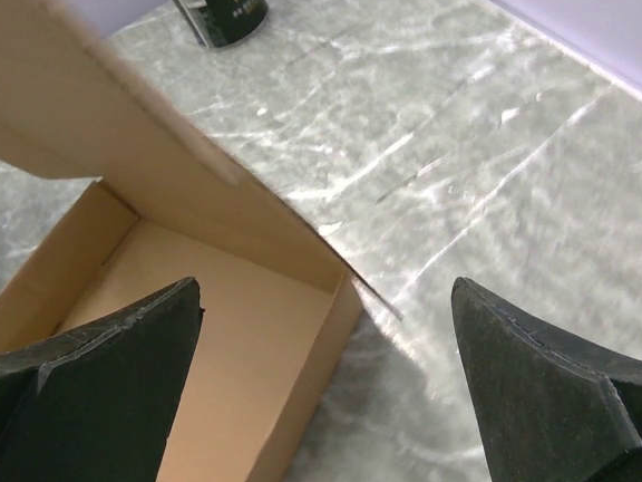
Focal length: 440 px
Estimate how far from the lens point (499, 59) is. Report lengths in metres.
0.418 m
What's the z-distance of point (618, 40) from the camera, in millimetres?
364 mm
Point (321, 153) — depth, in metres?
0.425 m
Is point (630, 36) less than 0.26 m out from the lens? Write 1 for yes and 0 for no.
0
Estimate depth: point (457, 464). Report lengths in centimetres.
27.1 cm
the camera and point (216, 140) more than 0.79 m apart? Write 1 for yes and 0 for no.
0
